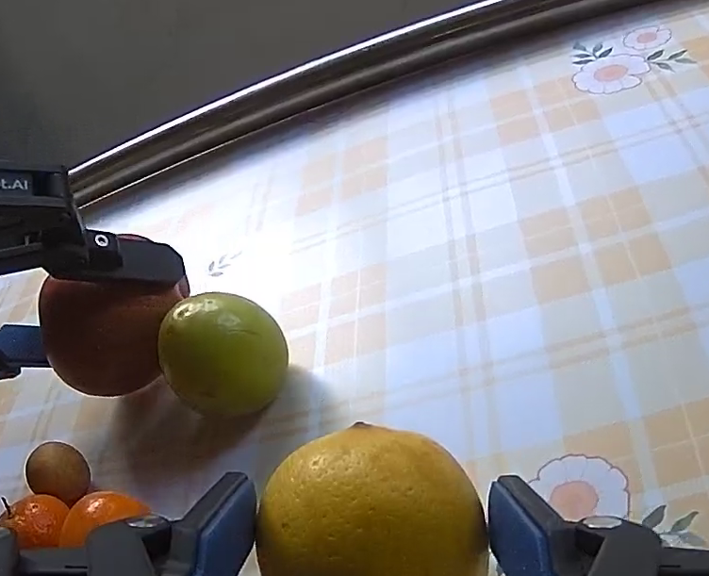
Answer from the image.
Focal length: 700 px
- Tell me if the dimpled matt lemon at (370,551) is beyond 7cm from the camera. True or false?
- True
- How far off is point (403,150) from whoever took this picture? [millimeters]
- Roughly 349mm.
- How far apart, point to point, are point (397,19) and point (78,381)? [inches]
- 50.0in or so.
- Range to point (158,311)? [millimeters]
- Point (158,311) sits about 265mm away.
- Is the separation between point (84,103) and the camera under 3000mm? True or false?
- True
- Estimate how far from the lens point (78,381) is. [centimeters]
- Maybe 26.3cm.
